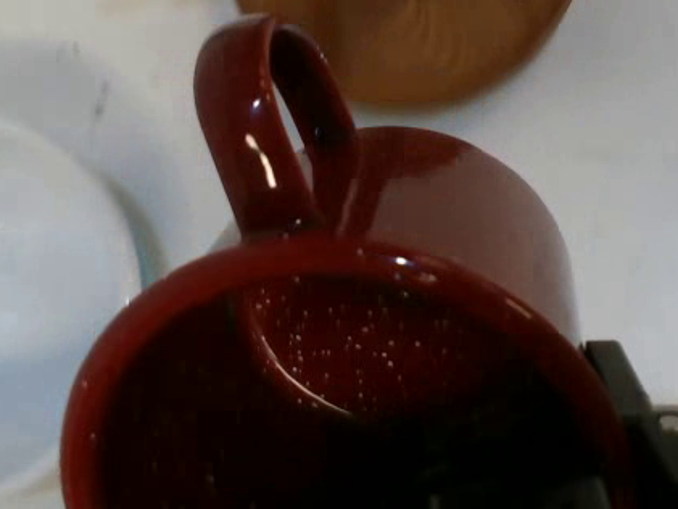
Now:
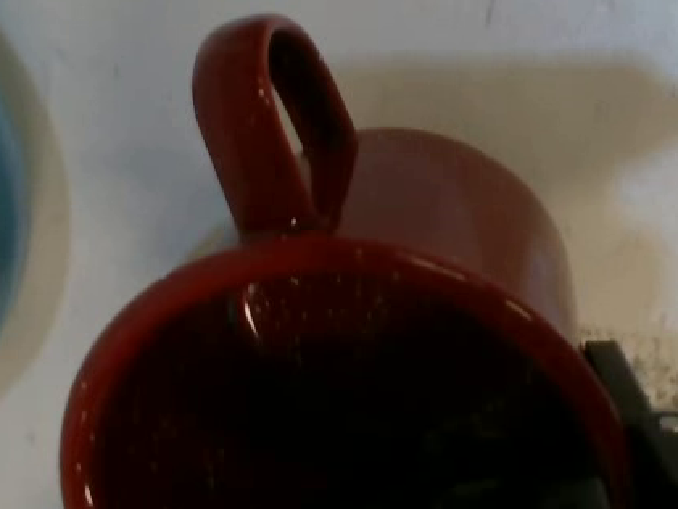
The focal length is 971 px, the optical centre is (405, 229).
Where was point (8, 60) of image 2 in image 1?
[160, 256]
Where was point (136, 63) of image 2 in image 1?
hidden
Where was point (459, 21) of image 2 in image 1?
hidden
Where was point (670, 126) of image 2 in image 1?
hidden
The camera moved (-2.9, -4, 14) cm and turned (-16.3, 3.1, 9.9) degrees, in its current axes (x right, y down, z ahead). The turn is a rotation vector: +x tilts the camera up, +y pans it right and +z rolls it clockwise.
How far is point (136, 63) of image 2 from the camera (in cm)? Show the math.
Same point in image 1: hidden, so can't triangulate
Estimated depth ≈ 25.3 cm
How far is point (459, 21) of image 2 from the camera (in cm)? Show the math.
Same point in image 1: hidden, so can't triangulate
Estimated depth ≈ 24.0 cm
